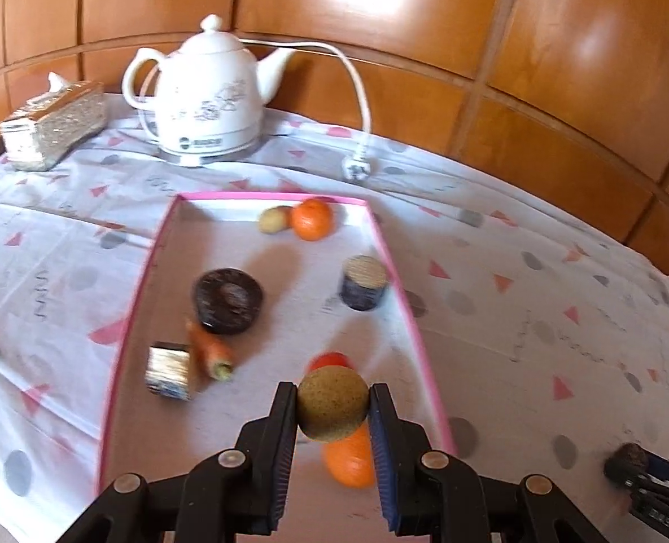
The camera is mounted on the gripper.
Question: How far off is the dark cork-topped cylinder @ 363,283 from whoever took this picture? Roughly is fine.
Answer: About 10 in.

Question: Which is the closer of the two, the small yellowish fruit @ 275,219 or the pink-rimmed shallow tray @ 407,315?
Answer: The pink-rimmed shallow tray.

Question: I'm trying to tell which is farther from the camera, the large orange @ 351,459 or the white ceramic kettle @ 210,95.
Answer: The white ceramic kettle.

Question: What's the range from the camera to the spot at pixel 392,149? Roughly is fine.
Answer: About 19 in.

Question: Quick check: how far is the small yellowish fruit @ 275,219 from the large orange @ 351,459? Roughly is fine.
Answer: About 9 in.

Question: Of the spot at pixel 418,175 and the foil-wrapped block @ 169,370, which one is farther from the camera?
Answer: The spot at pixel 418,175.

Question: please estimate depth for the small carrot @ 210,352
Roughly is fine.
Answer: About 8 in.

